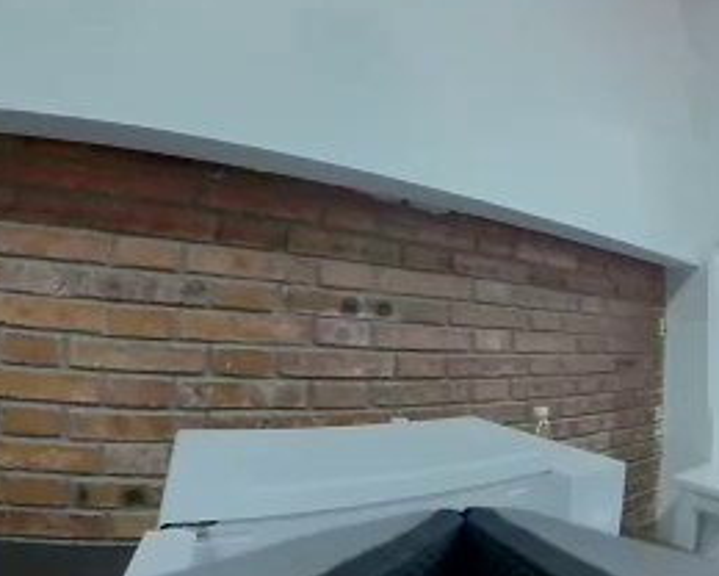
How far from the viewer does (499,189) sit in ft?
2.756

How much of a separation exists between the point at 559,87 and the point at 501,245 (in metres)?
0.445

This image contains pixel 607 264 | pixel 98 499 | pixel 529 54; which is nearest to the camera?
pixel 98 499

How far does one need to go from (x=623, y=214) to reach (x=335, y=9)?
0.871m

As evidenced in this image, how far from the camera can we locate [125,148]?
0.741m

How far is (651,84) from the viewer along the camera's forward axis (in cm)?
109.7

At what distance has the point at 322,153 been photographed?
71.9 cm

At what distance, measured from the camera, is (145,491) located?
0.695 m

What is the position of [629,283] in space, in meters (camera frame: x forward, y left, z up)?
(1.170, -0.869, 0.022)

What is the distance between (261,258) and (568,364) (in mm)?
840

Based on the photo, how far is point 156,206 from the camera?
75.3 centimetres

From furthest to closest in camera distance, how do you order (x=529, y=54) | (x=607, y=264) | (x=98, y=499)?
(x=607, y=264) → (x=529, y=54) → (x=98, y=499)

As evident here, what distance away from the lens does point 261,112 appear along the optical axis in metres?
0.690

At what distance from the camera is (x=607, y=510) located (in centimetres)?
36.5

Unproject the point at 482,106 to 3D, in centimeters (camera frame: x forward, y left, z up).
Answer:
(84.5, -25.2, 40.0)

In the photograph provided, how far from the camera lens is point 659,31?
3.820 feet

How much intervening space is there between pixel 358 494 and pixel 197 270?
56.9cm

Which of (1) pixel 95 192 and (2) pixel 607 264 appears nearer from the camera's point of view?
(1) pixel 95 192

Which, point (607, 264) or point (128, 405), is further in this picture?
point (607, 264)

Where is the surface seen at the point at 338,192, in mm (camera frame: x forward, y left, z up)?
(870, 46, 197)

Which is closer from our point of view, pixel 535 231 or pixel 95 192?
pixel 95 192

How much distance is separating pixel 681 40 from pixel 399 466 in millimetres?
1904

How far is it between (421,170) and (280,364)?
0.454 metres
